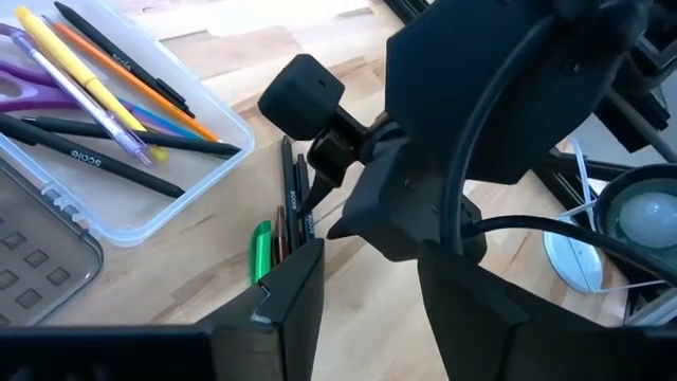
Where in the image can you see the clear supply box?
(159, 201)

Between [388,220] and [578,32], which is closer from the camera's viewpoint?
[578,32]

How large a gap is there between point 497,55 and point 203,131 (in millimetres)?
245

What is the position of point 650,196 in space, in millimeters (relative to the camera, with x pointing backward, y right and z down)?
(-364, 331, 2)

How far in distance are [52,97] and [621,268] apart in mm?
718

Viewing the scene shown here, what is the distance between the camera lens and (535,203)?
0.501 meters

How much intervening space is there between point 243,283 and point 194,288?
1.39 inches

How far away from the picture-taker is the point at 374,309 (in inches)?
11.89

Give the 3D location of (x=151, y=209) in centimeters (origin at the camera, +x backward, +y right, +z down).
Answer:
(-25.1, -14.0, 1.1)

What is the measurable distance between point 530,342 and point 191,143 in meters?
0.265

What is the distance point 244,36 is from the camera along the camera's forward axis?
378 millimetres

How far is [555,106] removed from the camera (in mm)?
106

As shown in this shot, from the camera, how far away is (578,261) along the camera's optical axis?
459 mm

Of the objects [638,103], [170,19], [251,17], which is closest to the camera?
[170,19]

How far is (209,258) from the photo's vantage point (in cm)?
25.7

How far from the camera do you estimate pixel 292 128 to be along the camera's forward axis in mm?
205

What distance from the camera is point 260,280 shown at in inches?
3.00

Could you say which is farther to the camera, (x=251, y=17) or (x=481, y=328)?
(x=251, y=17)
